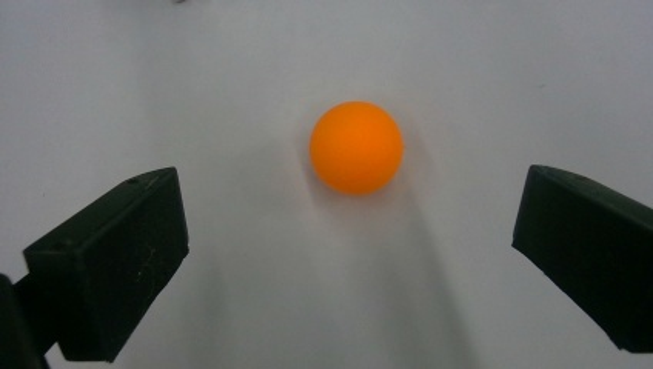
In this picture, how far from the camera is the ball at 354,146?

I'd say 5.2 in.

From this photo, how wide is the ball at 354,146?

It's about 1.5 in across.

